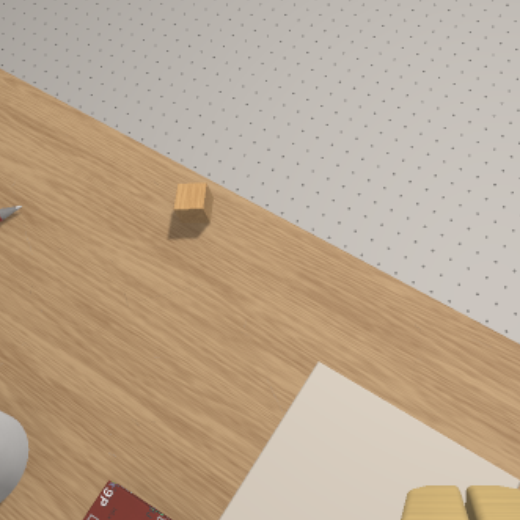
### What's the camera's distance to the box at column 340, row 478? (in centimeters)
37.0 cm

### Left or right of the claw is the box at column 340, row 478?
Left

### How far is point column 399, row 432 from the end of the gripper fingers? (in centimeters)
29.8 cm

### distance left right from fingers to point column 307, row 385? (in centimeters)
3.2 cm to the left

